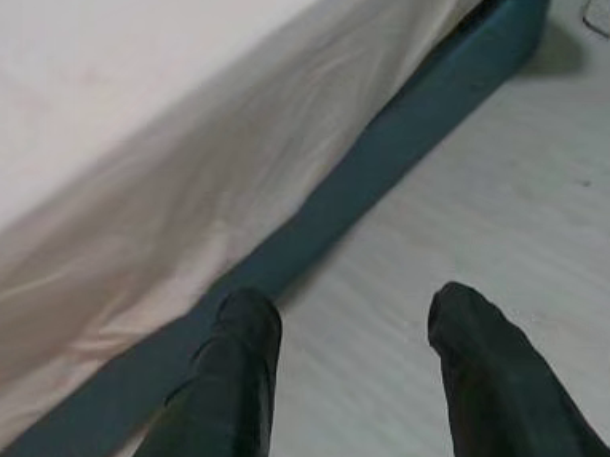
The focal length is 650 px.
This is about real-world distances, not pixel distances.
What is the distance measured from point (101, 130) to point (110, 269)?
141 millimetres

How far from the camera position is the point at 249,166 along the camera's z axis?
762mm

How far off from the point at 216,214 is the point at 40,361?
0.793ft

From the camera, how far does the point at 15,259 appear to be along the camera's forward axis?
1.912 ft

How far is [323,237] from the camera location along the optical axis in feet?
3.36

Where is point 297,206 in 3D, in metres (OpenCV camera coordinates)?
(-0.009, -0.029, 0.854)

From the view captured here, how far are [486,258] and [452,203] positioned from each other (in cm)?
12.5

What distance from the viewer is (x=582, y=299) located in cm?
93.2

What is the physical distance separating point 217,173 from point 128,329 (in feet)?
0.65

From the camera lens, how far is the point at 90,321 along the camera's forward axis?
2.238 feet

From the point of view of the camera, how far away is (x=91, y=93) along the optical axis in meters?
0.68

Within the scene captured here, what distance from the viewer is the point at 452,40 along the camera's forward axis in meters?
1.04

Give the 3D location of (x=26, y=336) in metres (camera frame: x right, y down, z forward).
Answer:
(-0.267, 0.103, 0.629)

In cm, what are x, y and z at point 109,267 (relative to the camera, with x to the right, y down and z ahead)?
(-19.9, 3.9, 67.0)

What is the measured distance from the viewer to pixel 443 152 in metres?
1.17

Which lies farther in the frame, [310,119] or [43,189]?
[310,119]

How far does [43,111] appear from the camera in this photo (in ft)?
2.19

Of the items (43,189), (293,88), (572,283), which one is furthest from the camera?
(572,283)

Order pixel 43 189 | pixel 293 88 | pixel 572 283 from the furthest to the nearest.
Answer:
pixel 572 283
pixel 293 88
pixel 43 189

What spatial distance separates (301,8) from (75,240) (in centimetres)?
36.4

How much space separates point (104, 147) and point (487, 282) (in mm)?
598

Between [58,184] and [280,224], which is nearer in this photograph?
[58,184]

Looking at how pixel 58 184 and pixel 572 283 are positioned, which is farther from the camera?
pixel 572 283
